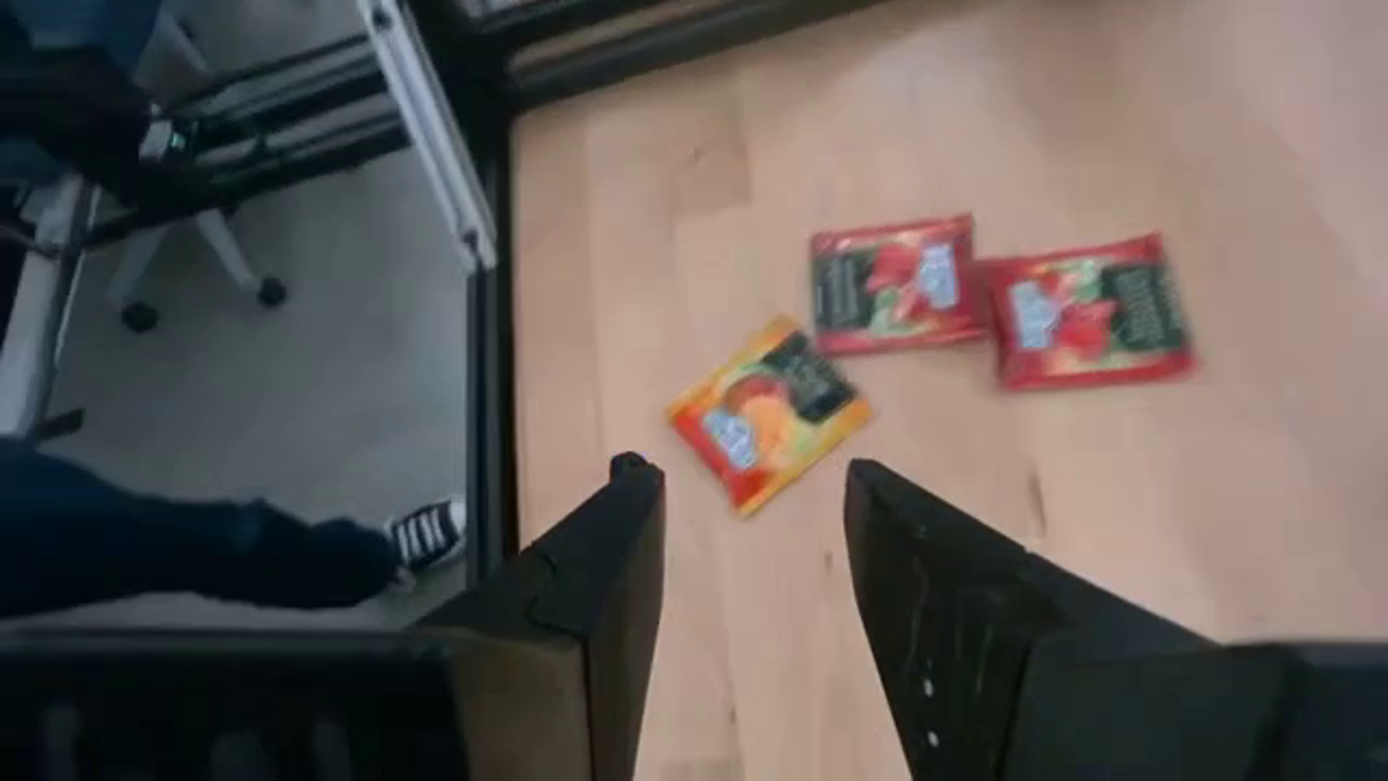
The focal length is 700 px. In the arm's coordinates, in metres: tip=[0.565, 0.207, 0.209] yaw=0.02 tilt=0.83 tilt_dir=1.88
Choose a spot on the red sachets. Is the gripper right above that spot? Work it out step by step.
Red sachets: pixel (1003, 293)
Going straight down, the gripper lands at: (863, 630)
Error right in the image ≈ 0.076 m
Error up in the image ≈ 0.142 m
Image right, in the arm's axes = (cos(yaw), sin(yaw)) = (cos(0.02), sin(0.02)) = (1.000, 0.020)
Image up, in the arm's axes = (-sin(yaw), cos(yaw)) = (-0.020, 1.000)
Move = error right * image right + error up * image up = 0.076 * (1.000, 0.020) + 0.142 * (-0.020, 1.000) = (0.073, 0.144) m
Goal = tip + move = (0.565, 0.207) + (0.073, 0.144) = (0.638, 0.351) m
Distance to move = sqrt(0.073^2 + 0.144^2) = 0.161 m
Lined up (within 0.02 m)? 0.161 >= 0.02, so no
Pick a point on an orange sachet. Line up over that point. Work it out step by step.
Orange sachet: pixel (764, 408)
Going straight down, the gripper lands at: (863, 630)
Error right in the image ≈ -0.036 m
Error up in the image ≈ 0.098 m
Image right, in the arm's axes = (cos(yaw), sin(yaw)) = (cos(0.02), sin(0.02)) = (1.000, 0.020)
Image up, in the arm's axes = (-sin(yaw), cos(yaw)) = (-0.020, 1.000)
Move = error right * image right + error up * image up = -0.036 * (1.000, 0.020) + 0.098 * (-0.020, 1.000) = (-0.038, 0.097) m
Goal = tip + move = (0.565, 0.207) + (-0.038, 0.097) = (0.527, 0.304) m
Distance to move = sqrt((-0.038)^2 + 0.097^2) = 0.104 m
Lined up before moving (within 0.02 m)? 0.104 >= 0.02, so no
